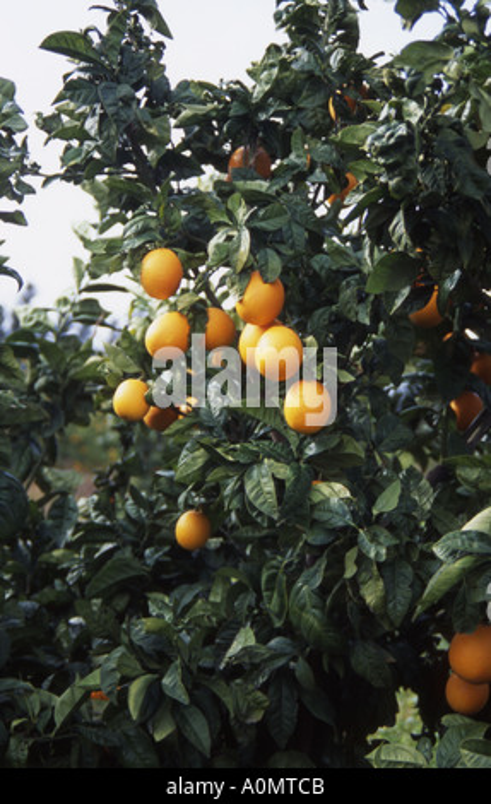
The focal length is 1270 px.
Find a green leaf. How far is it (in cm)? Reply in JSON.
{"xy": [281, 709], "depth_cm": 188.4}
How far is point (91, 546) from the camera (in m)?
2.271
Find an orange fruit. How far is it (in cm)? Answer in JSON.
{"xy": [279, 353], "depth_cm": 172.2}
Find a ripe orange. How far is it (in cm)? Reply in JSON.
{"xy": [260, 300], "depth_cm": 174.1}
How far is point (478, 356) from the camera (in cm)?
210.9
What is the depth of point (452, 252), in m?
1.673
